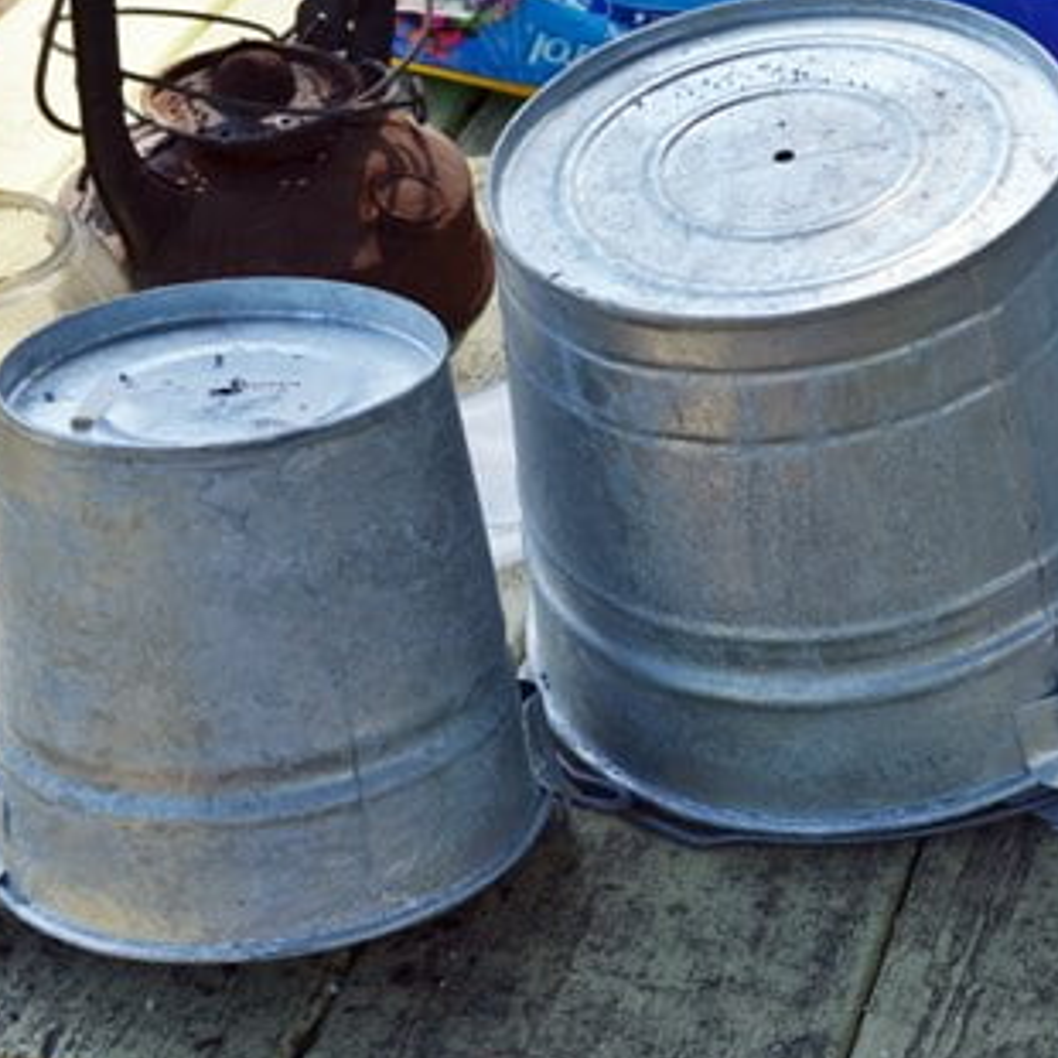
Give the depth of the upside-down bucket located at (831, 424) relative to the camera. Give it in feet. 5.9
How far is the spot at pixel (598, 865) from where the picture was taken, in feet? 6.2
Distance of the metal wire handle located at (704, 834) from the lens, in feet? 6.2
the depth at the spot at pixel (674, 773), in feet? 6.2
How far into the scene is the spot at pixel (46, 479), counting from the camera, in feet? 5.7
